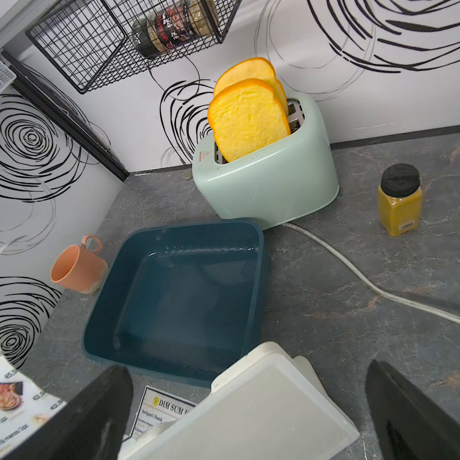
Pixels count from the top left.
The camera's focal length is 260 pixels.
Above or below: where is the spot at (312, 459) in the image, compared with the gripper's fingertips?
In the image, the spot at (312, 459) is below the gripper's fingertips.

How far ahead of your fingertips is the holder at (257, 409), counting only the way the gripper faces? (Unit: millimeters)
That'd be 66 mm.

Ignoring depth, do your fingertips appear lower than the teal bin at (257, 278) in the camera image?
Yes.

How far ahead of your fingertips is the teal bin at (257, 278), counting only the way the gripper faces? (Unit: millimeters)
That'd be 252 mm.

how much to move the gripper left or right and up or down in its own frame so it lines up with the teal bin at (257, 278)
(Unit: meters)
Move 0.011 m right and 0.145 m down.

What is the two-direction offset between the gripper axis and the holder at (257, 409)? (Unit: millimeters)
Go 7 mm right and 133 mm down.

